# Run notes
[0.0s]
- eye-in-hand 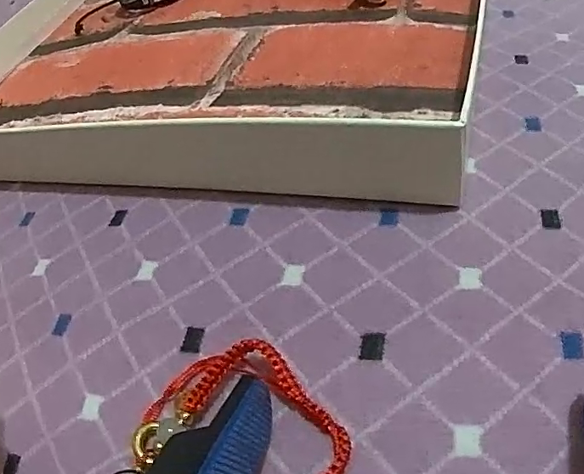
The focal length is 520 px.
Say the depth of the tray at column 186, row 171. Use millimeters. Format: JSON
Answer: {"result_mm": 192}
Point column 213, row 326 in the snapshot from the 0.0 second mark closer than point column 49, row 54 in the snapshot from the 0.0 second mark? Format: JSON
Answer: {"result": true}
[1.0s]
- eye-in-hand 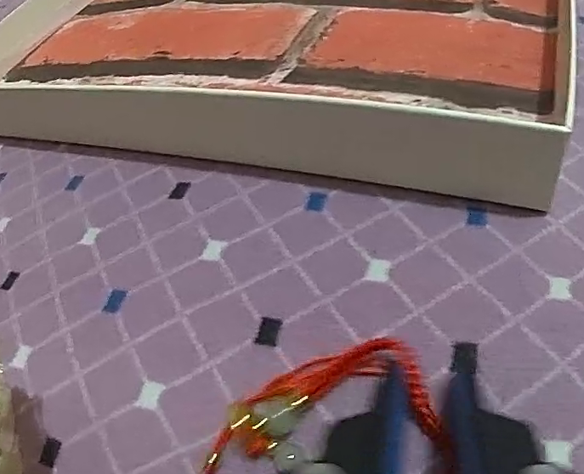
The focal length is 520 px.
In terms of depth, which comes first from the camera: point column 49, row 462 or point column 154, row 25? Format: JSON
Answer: {"result": "point column 49, row 462"}
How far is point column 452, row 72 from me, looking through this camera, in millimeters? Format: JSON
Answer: {"result_mm": 211}
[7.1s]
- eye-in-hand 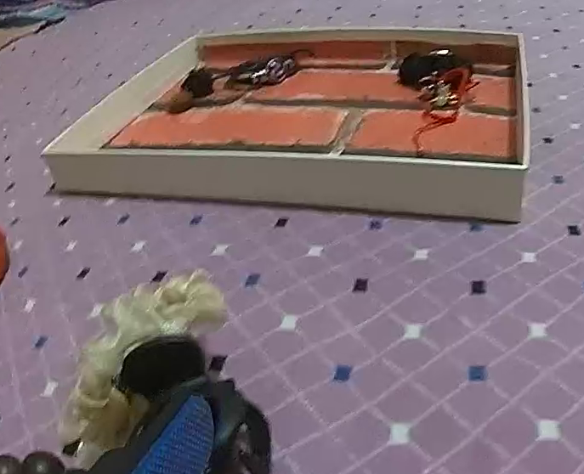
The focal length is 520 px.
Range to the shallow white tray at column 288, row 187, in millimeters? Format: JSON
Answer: {"result_mm": 298}
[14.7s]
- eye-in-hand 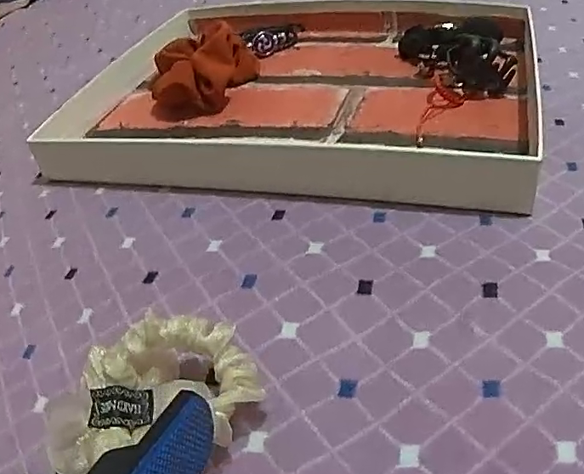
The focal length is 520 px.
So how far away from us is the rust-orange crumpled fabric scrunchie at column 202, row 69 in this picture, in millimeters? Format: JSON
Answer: {"result_mm": 360}
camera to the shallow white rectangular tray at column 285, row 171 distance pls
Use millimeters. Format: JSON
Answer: {"result_mm": 276}
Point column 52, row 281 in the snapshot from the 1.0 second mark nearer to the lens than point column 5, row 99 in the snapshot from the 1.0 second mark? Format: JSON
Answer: {"result": true}
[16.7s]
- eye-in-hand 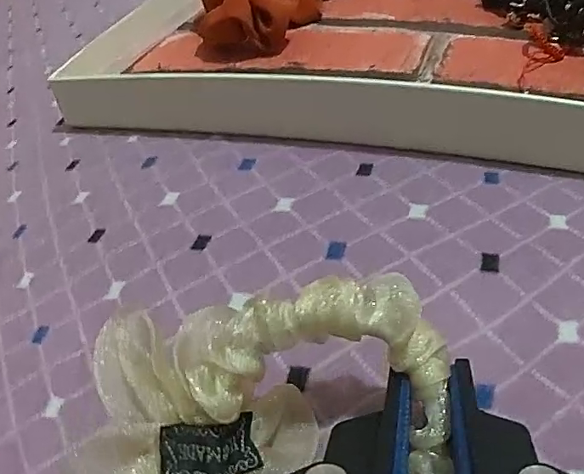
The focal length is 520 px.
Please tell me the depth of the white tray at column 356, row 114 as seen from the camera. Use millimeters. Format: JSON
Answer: {"result_mm": 221}
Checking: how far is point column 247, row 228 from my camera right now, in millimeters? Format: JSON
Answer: {"result_mm": 204}
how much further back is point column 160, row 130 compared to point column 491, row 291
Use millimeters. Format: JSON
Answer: {"result_mm": 115}
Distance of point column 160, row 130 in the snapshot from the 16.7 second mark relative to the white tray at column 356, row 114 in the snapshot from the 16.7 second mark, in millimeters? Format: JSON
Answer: {"result_mm": 112}
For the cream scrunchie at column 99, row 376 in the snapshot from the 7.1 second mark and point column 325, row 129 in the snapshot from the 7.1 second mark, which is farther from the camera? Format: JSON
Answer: {"result": "point column 325, row 129 in the snapshot from the 7.1 second mark"}
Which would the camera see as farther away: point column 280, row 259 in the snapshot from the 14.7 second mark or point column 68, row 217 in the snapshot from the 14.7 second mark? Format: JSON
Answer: {"result": "point column 68, row 217 in the snapshot from the 14.7 second mark"}
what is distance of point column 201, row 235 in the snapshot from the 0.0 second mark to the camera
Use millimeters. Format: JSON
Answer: {"result_mm": 184}
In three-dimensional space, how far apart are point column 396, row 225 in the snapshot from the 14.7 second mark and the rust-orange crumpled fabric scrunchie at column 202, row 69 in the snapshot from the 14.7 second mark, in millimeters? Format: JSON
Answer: {"result_mm": 194}
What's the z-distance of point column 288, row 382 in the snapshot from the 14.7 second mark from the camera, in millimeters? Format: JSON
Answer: {"result_mm": 196}
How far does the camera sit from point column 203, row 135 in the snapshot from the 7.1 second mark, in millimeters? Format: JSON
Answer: {"result_mm": 404}
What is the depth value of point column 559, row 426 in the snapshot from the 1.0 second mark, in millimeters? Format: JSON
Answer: {"result_mm": 108}
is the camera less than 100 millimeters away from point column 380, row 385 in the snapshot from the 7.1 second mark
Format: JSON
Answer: {"result": false}
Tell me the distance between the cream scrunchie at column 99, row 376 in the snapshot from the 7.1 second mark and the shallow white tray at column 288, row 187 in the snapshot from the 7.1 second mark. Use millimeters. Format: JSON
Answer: {"result_mm": 167}
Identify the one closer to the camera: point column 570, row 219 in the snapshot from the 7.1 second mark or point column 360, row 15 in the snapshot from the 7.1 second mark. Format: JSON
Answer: {"result": "point column 570, row 219 in the snapshot from the 7.1 second mark"}
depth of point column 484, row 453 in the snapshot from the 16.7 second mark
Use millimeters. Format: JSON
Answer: {"result_mm": 75}
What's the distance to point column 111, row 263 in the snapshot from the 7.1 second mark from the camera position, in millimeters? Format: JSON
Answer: {"result_mm": 292}
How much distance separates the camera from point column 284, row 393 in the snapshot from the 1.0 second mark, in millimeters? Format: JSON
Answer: {"result_mm": 130}
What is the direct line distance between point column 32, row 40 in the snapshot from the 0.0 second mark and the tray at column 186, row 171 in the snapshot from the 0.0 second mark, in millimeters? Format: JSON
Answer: {"result_mm": 270}
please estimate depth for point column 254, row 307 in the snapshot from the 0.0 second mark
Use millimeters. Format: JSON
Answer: {"result_mm": 157}
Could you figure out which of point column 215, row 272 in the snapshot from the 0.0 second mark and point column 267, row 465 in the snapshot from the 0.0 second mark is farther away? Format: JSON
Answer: {"result": "point column 215, row 272 in the snapshot from the 0.0 second mark"}
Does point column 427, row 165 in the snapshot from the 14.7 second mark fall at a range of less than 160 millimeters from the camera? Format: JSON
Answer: {"result": false}
